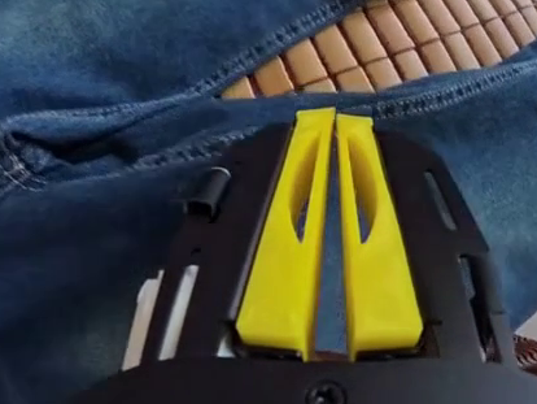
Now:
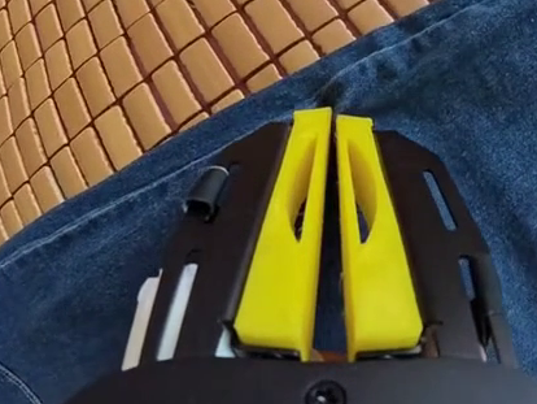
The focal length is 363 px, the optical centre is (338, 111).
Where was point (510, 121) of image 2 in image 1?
[454, 127]
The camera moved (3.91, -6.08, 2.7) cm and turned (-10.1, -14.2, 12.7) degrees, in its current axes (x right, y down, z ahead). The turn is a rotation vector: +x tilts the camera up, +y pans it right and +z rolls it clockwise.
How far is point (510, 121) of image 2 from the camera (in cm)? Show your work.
Match in image 1: (454, 127)
Lens distortion: too large to triangulate
Depth by eye ≈ 19.3 cm
